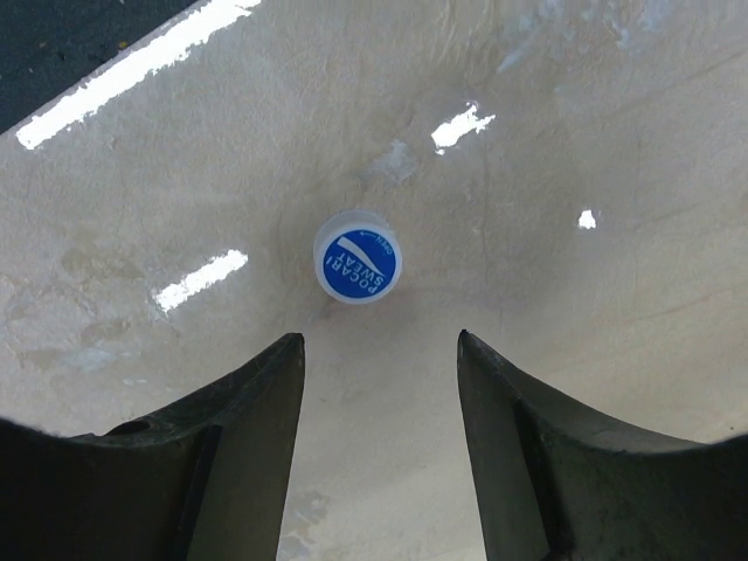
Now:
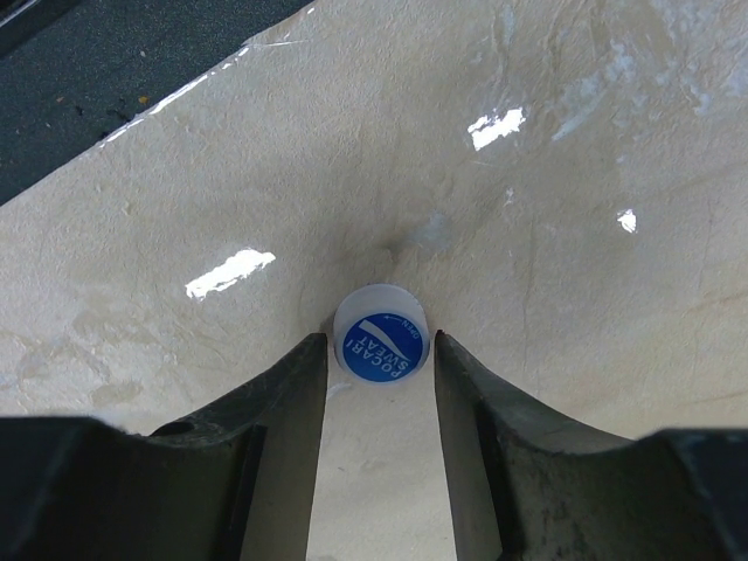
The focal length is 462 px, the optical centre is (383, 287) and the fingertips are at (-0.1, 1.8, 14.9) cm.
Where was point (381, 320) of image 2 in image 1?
[357, 237]
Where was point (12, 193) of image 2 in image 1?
out of view
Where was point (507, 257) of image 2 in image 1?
[464, 183]
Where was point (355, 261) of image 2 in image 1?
[328, 189]
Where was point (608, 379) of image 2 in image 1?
[562, 298]
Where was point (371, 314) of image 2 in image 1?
[347, 232]
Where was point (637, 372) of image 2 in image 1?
[587, 291]
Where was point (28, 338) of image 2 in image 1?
[16, 277]
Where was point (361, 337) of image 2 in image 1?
[339, 253]
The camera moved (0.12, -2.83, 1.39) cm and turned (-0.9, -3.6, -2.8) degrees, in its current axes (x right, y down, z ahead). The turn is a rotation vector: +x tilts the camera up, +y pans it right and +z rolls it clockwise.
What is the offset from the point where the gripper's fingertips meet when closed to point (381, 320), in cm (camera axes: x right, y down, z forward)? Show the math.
In image 1: (357, 237)
Lens distortion: small
With the camera's turn undone = (357, 237) rotated by (0.9, 3.6, 2.8) degrees = (389, 229)
Disparity in y = 229 - 320 = -91 px
Pixels from centre = 229 - 287 = -58 px
Depth = (focal length * move down - pixels from centre * move ahead) / disparity = (462 * (-2.83) - (-58) * 1.39) / (-91) = (-1307.46 - (-80.62)) / (-91) = -1226.84 / (-91) = 13.5 cm
Right of the camera = (x - centre x) * depth / focal length = (381 - 383) * 13.5 / 462 = -0.1 cm
Down from the camera = (y - centre y) * depth / focal length = (320 - 287) * 13.5 / 462 = 1.0 cm
Offset = (right, down, depth) - fingertips = (-0.1, 1.0, 13.5) - (-0.1, 1.8, 14.9) = (0.0, -0.8, -1.4) cm
Between the fingers? maybe
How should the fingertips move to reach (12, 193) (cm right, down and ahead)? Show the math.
In image 1: out of view, so can't triangulate
Depth by eye ≈ 13.1 cm
Right of the camera ≈ -10.7 cm
Down from the camera ≈ -2.7 cm
Offset = (right, down, depth) - fingertips = (-10.7, -2.7, 13.1) - (-0.1, 1.8, 14.9) = (-10.6, -4.5, -1.8) cm
Between the fingers? no
